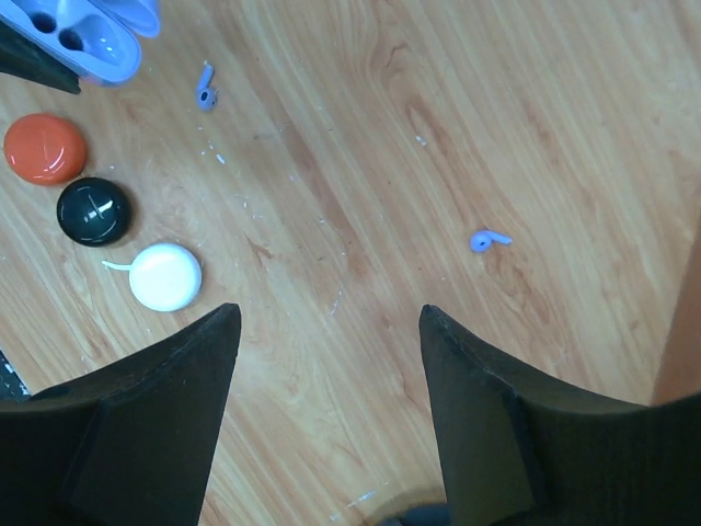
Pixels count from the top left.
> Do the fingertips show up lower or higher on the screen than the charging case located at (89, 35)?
lower
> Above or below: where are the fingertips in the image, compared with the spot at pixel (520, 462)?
above
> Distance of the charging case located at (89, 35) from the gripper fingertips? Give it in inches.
4.9
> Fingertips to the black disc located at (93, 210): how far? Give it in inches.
8.9
